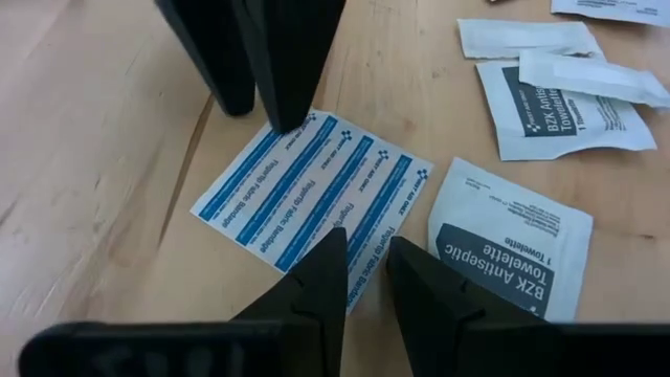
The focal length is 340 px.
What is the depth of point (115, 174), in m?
0.127
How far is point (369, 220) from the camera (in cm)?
12.1
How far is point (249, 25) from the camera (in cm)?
8.6
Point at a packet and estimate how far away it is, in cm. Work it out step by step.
Pixel: (514, 246)
Opposite edges: (432, 208), (583, 274)
Size in pixels = √((583 - 432)² + (274 - 208)²) = 165 px
Physical size ≈ 5.3 cm
Distance from the camera = focal length · physical size / size in pixels = 340 · 5.3 / 165 = 10.9 cm
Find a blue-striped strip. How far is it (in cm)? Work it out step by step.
Pixel: (313, 189)
Opposite edges: (269, 264), (352, 123)
Size in pixels = √((352 - 269)² + (264 - 123)²) = 164 px
Physical size ≈ 6.4 cm
Distance from the camera = focal length · physical size / size in pixels = 340 · 6.4 / 164 = 13.3 cm
